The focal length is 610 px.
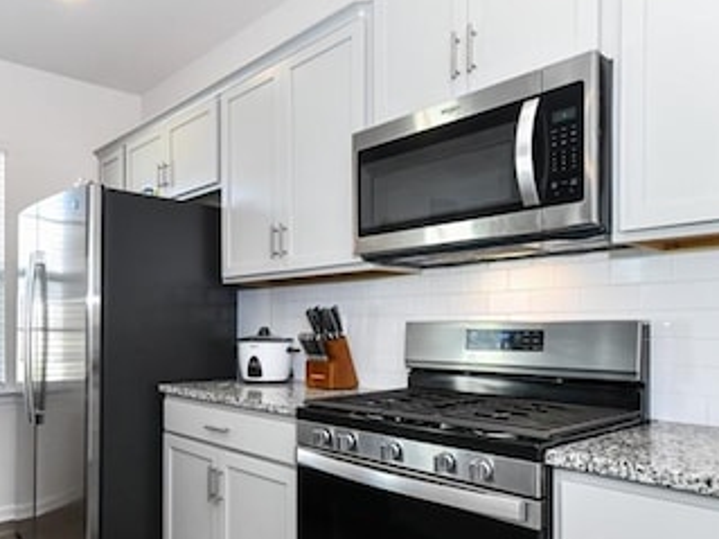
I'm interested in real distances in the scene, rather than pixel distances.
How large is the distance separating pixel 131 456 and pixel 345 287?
3.98ft

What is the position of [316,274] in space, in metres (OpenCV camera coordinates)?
(-0.20, 0.03, 2.56)

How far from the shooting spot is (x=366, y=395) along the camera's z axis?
6.91ft

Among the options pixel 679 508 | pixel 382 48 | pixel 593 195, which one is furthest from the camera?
pixel 382 48

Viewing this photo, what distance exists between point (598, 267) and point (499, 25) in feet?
2.57

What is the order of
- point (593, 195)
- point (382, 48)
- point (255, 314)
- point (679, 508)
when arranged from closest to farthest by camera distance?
point (679, 508), point (593, 195), point (382, 48), point (255, 314)

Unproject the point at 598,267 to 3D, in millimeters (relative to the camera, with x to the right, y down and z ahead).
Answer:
(704, 5, 2075)

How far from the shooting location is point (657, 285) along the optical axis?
6.45 feet

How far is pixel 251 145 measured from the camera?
9.09 feet

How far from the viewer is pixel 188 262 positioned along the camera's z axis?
2.85 meters

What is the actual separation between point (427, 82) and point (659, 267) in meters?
0.89

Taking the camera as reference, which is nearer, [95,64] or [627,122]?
[627,122]

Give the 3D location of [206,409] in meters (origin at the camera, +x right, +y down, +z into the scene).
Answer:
(-0.63, 0.57, 2.38)

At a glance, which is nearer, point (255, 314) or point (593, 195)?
point (593, 195)

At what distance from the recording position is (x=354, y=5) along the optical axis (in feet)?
7.71

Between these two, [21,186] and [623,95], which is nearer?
[623,95]

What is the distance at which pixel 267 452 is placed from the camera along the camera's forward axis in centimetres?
211

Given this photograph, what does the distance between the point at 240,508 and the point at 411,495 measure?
2.87 ft

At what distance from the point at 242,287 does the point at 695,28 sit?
83.0 inches

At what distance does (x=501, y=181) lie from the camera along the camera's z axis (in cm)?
187

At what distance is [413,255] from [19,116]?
2.76 metres

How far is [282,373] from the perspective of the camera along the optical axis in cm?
280

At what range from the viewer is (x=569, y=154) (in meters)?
1.76
